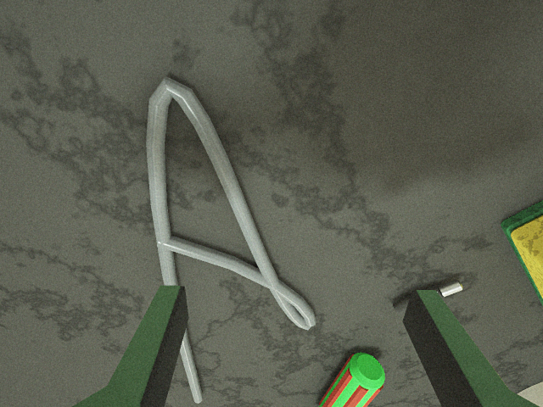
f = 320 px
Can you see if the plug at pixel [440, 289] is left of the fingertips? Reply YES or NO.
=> NO.
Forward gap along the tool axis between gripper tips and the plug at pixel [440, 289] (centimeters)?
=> 5.6 centimeters.
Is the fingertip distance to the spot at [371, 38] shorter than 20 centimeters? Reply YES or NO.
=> YES.
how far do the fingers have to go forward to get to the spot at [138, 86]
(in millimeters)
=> 47 millimeters.
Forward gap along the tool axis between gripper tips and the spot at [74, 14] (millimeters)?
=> 44 millimeters.
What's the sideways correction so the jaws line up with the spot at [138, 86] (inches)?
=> Left by 2.0 inches.
